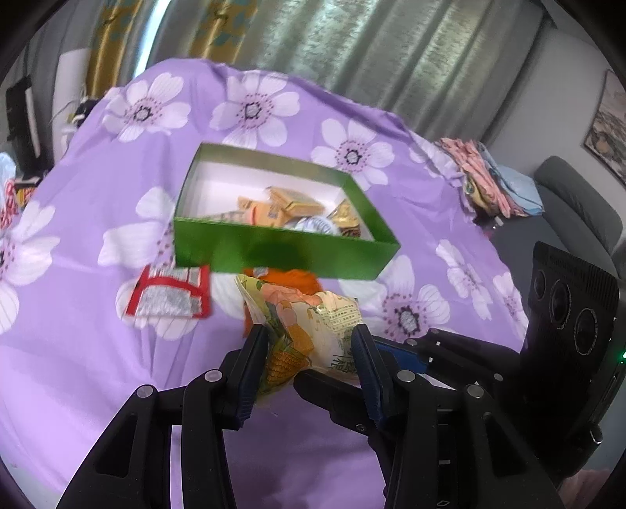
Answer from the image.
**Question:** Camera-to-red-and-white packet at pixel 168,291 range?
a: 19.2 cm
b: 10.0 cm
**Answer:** a

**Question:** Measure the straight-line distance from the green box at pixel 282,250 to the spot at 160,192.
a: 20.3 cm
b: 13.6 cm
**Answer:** a

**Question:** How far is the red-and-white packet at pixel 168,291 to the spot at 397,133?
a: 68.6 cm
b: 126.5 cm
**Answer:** a

